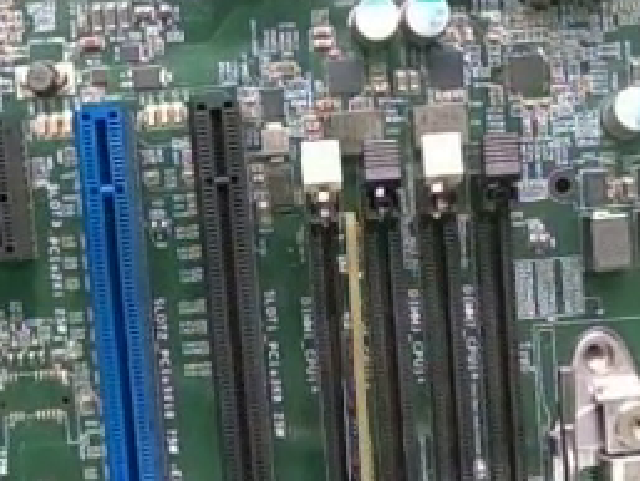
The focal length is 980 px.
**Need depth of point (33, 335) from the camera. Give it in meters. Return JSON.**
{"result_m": 0.185}

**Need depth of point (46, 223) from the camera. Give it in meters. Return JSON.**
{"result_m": 0.184}

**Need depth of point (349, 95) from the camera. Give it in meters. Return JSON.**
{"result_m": 0.184}

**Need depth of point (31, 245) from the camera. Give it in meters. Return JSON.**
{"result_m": 0.180}

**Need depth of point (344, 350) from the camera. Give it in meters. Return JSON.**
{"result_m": 0.184}

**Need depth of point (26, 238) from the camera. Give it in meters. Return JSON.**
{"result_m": 0.179}

